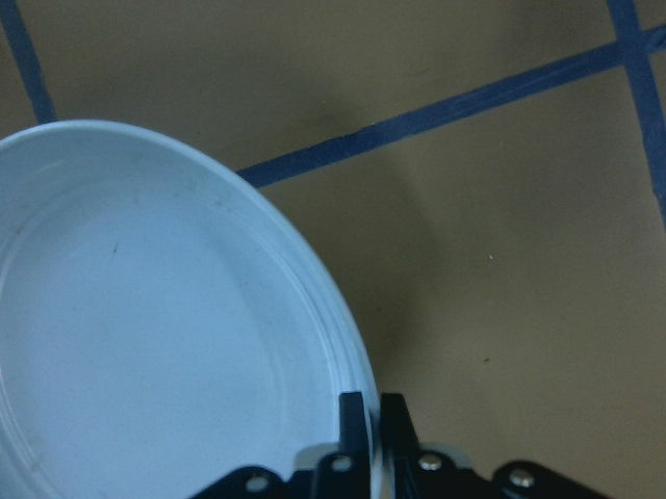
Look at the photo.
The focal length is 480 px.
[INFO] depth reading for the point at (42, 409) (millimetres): 214
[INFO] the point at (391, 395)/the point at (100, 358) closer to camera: point at (391, 395)
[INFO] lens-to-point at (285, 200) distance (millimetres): 212
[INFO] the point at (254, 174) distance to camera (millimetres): 211
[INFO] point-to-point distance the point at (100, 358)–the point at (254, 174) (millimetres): 104
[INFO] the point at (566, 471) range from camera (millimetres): 218
